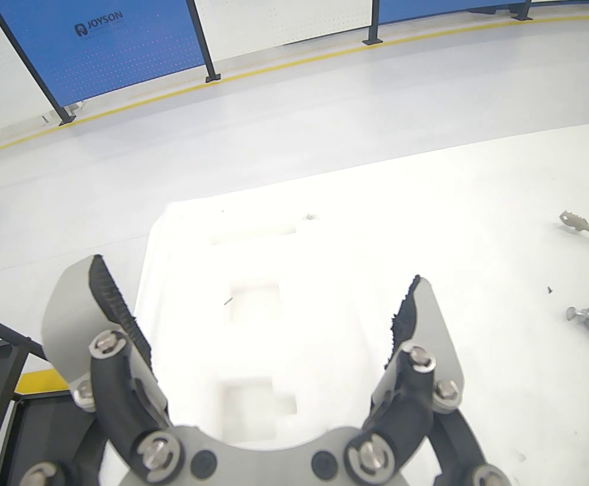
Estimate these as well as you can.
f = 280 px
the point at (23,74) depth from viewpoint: 2.09 m
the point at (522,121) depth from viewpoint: 1.59 m
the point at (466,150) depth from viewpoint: 0.41 m
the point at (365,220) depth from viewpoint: 0.34 m
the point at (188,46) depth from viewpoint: 2.31 m
